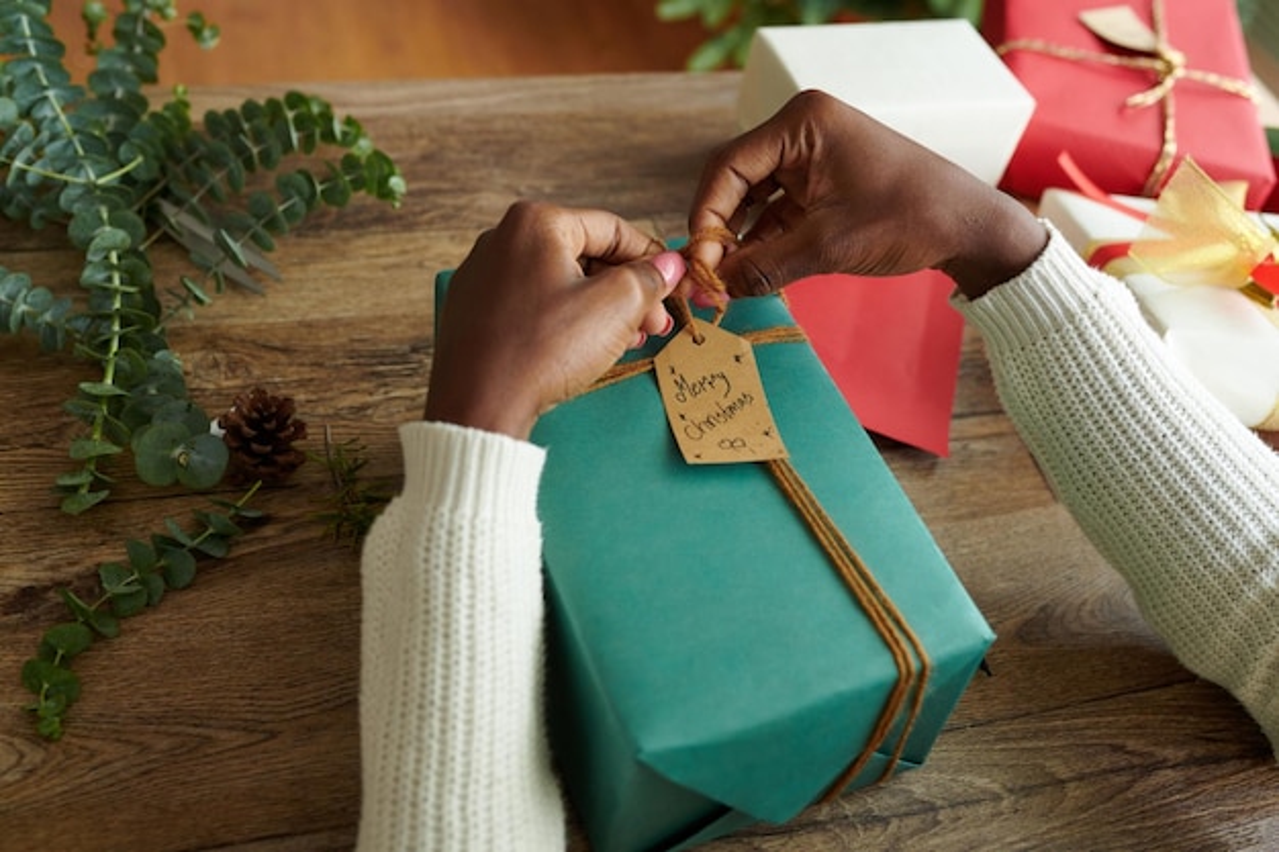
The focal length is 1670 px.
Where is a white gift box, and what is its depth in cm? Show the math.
Location: (897, 84)
Opposite edges: (750, 52), (1032, 111)
Size in pixels = sqrt((1032 - 750)^2 + (111 - 52)^2) = 288 px
Physical size ≈ 17.3 cm
Distance = focal length * physical size / size in pixels = 1670 * 17.3 / 288 = 100.3 cm
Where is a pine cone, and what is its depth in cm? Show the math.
Location: (262, 438)
Opposite edges: (258, 389), (266, 483)
Size in pixels = sqrt((266 - 258)^2 + (483 - 389)^2) = 94 px
Physical size ≈ 4.7 cm
Distance = focal length * physical size / size in pixels = 1670 * 4.7 / 94 = 83.5 cm
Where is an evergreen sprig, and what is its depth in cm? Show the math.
Location: (123, 601)
Opposite edges: (27, 705), (256, 487)
Size in pixels = sqrt((256 - 27)^2 + (705 - 487)^2) = 316 px
Physical size ≈ 14.8 cm
Distance = focal length * physical size / size in pixels = 1670 * 14.8 / 316 = 78.2 cm
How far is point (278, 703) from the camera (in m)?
0.767
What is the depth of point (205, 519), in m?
0.808
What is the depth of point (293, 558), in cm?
81.7
